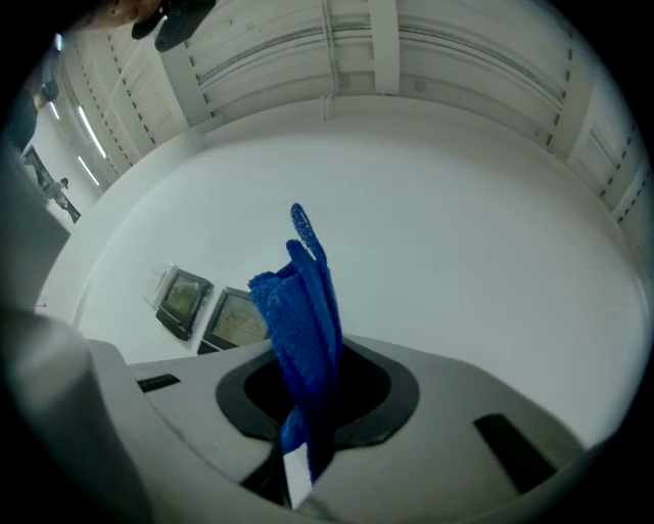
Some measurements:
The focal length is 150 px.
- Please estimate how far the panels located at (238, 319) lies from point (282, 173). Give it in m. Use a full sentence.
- The distance separating the panels located at (238, 319) and point (282, 173) is roughly 0.34 m.
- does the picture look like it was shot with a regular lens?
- no, it has strong fisheye distortion with dark, rounded corners.
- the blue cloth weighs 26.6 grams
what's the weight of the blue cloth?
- the blue cloth weighs 26.6 grams.
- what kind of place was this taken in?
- it's an indoor room with plain white walls and a white ceiling with exposed beams.
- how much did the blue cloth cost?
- can't tell from the photo
